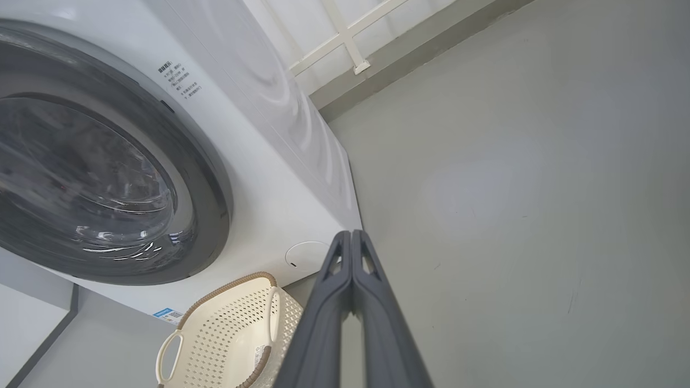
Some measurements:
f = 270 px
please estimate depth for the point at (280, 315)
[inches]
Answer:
It's roughly 18.2 inches from the lens.
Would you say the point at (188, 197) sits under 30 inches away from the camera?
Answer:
yes
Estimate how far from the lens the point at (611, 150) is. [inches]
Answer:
The point at (611, 150) sits about 17.9 inches away.
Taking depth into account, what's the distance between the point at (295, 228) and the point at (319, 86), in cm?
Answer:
The distance is about 84.5 centimetres.
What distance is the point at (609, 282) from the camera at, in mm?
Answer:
The point at (609, 282) sits about 347 millimetres away.
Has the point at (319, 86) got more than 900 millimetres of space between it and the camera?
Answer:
yes
